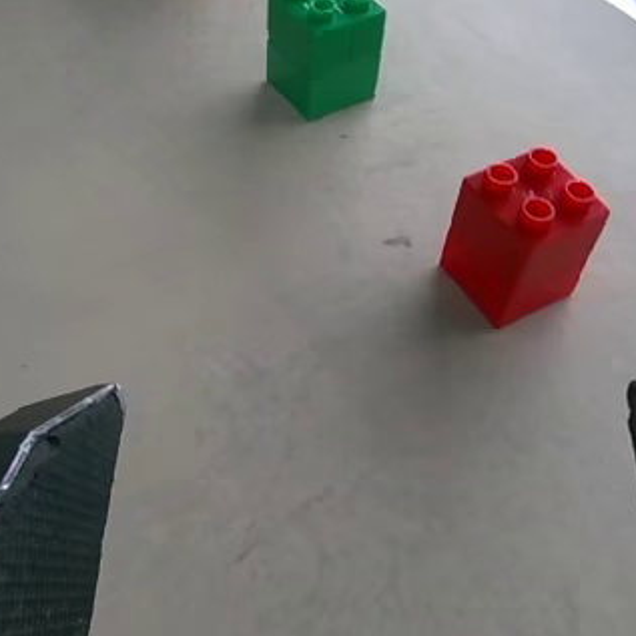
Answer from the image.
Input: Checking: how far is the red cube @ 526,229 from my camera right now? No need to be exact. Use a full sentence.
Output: The distance from the camera to the red cube @ 526,229 is 21 centimeters.
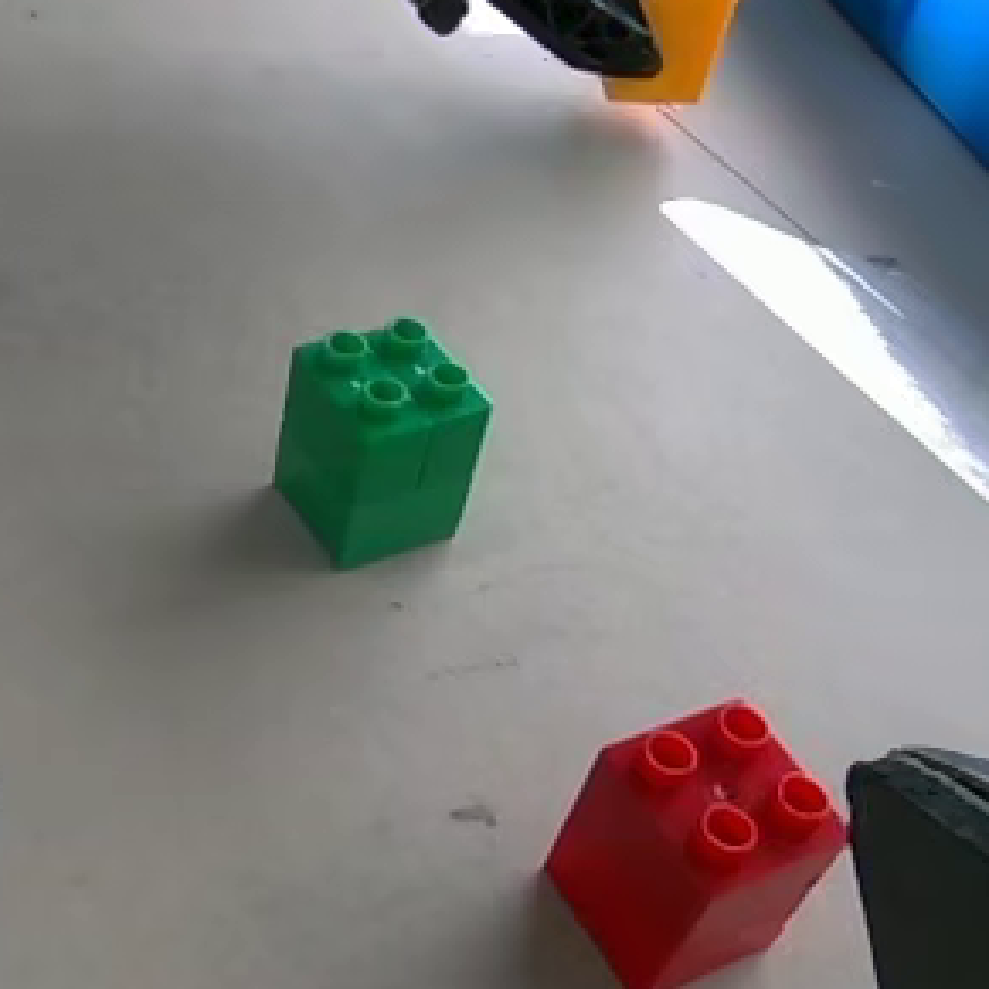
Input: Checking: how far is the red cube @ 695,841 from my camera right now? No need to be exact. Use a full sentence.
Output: The distance from the camera to the red cube @ 695,841 is 20 centimeters.
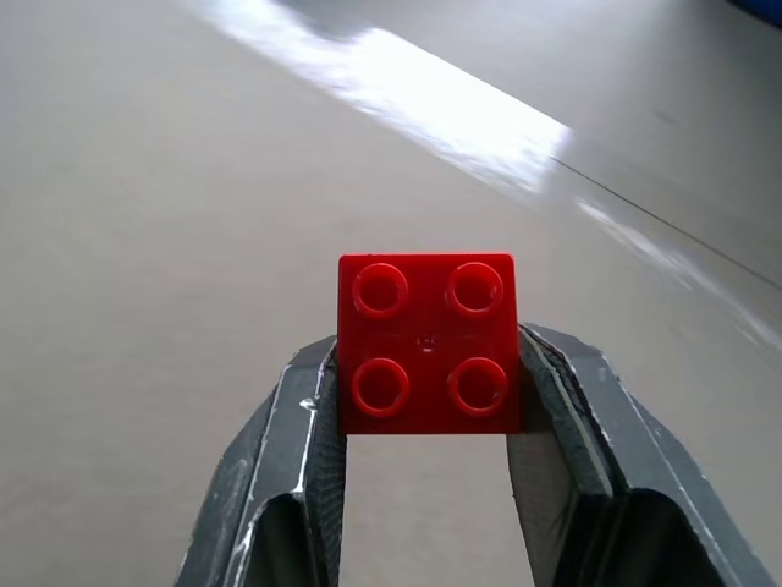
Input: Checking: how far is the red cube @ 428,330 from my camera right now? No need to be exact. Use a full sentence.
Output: The distance from the camera to the red cube @ 428,330 is 8 centimeters.
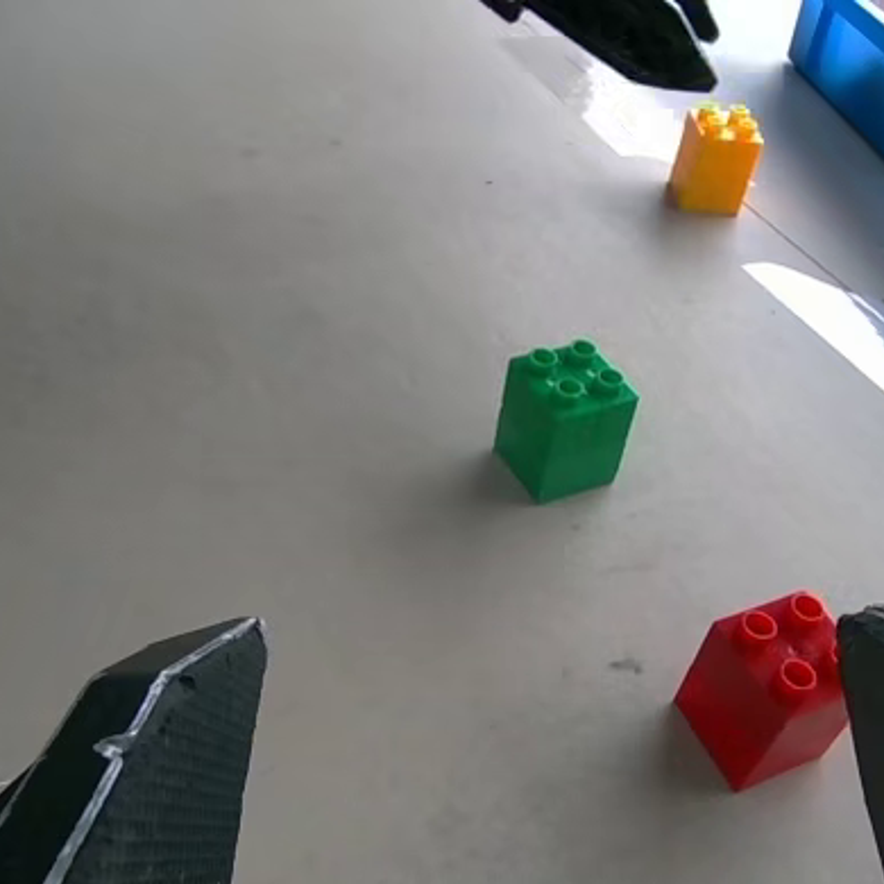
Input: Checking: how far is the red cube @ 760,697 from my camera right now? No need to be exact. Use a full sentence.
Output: The distance from the camera to the red cube @ 760,697 is 21 centimeters.
